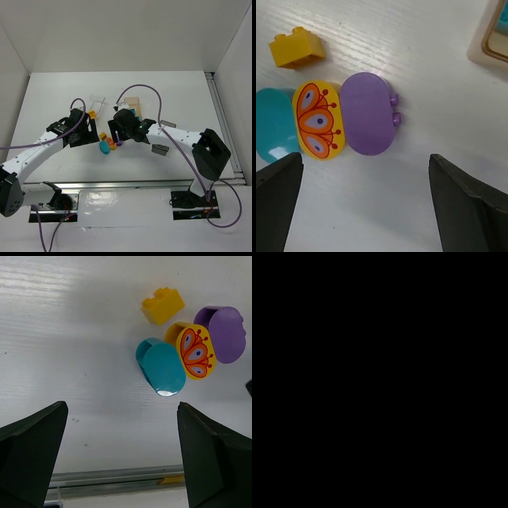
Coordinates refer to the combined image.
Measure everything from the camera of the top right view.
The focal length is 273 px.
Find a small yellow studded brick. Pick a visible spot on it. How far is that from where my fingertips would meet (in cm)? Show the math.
Where the fingertips would meet: pixel (364, 159), depth ≈ 14.9 cm
Small yellow studded brick: pixel (295, 47), depth ≈ 20.4 cm
Forward = object depth - fingertip depth = 20.4 - 14.9 = 5.5 cm
Right of the fingertips ≈ -5.4 cm
Down from the fingertips ≈ -7.7 cm
Straight-line distance = sqrt(forward^2 + right^2 + down^2) = sqrt(5.5^2 + (-5.4)^2 + (-7.7)^2) = 10.9 cm
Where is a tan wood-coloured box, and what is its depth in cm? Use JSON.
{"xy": [480, 50], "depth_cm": 21.3}
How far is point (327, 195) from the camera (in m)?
0.250
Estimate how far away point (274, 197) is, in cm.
11.1
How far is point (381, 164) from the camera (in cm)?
23.9
